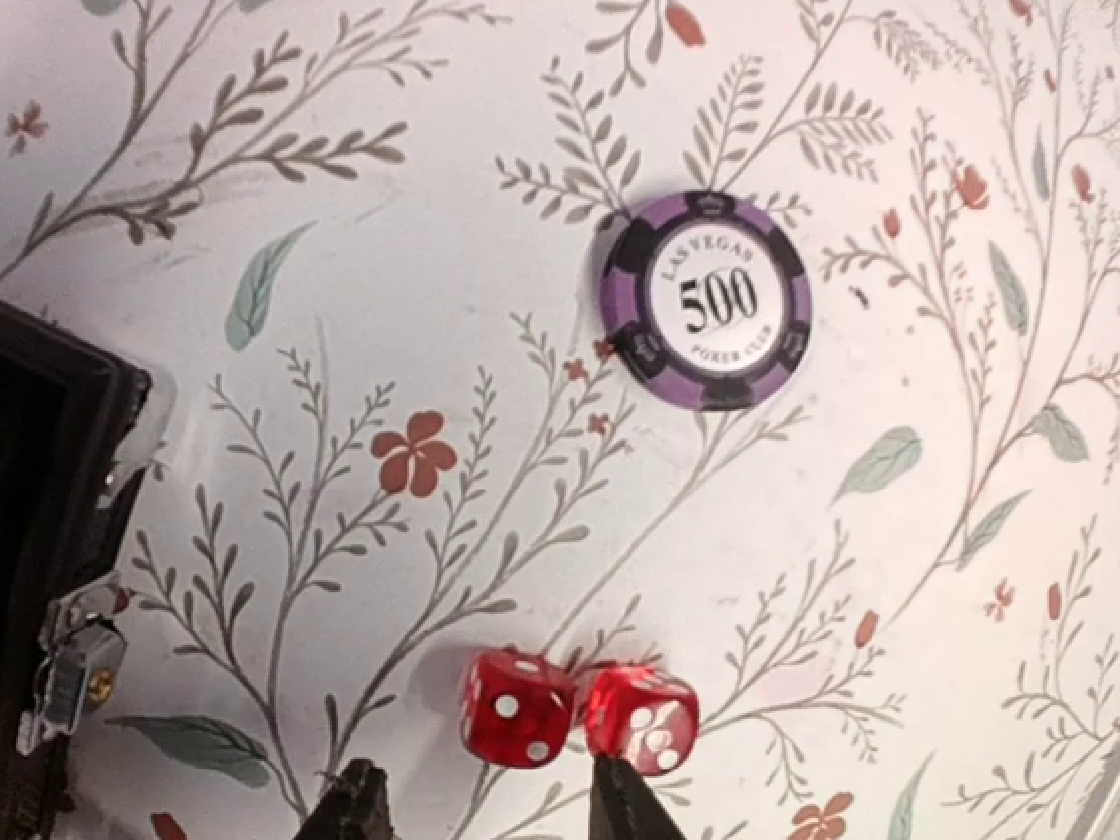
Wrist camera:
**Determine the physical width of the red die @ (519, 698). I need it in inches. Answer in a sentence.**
To grasp the red die @ (519, 698), the gripper must open about 0.7 inches.

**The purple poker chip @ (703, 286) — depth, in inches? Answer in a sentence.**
Judging by eye, the purple poker chip @ (703, 286) is 4.4 inches from the camera.

